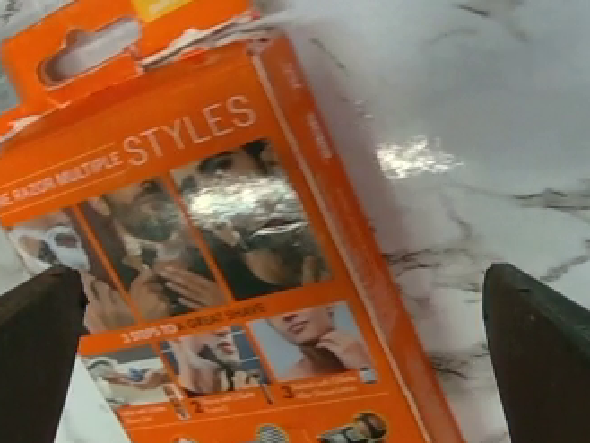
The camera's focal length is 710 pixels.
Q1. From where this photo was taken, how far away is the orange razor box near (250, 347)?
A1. Looking through the camera, the orange razor box near (250, 347) is about 19.6 centimeters away.

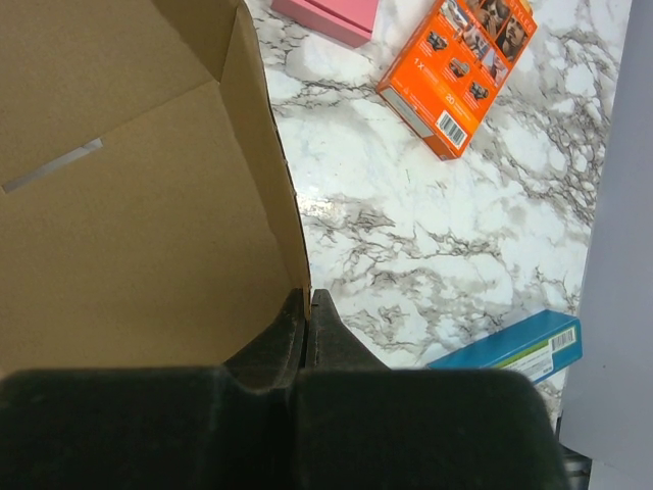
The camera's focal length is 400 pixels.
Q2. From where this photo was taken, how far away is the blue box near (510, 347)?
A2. Looking through the camera, the blue box near (510, 347) is about 40.7 centimeters away.

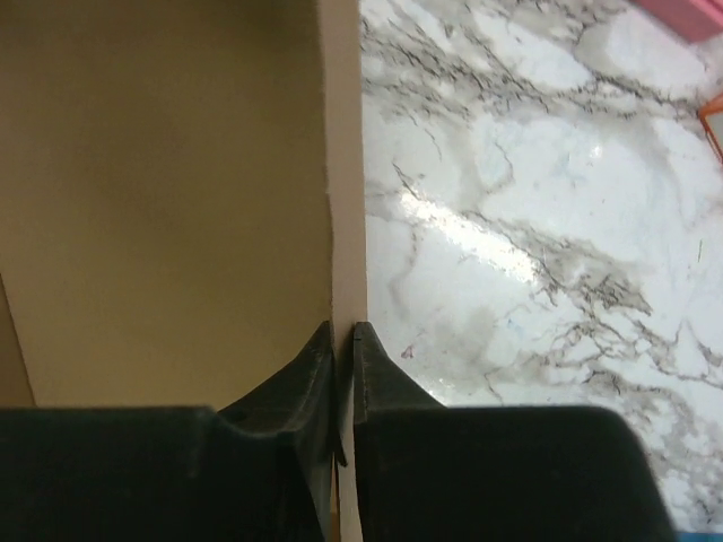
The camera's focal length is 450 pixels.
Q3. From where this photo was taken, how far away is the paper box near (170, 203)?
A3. Looking through the camera, the paper box near (170, 203) is about 20.1 centimeters away.

